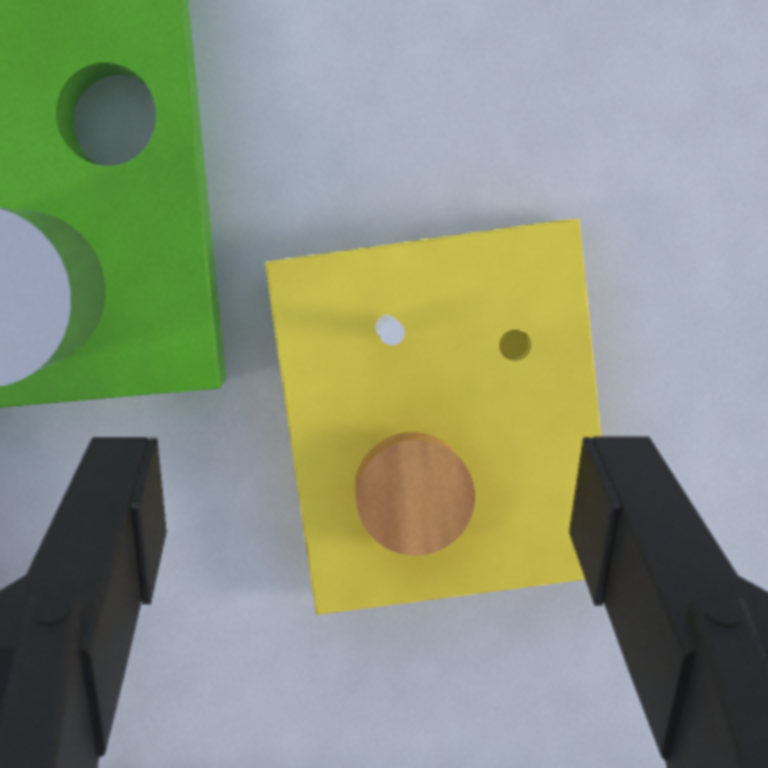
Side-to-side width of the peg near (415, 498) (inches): 1.0 inches
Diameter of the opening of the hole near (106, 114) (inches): 0.8 inches
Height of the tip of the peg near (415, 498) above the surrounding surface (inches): 0.3 inches
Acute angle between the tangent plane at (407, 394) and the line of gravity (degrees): 90°
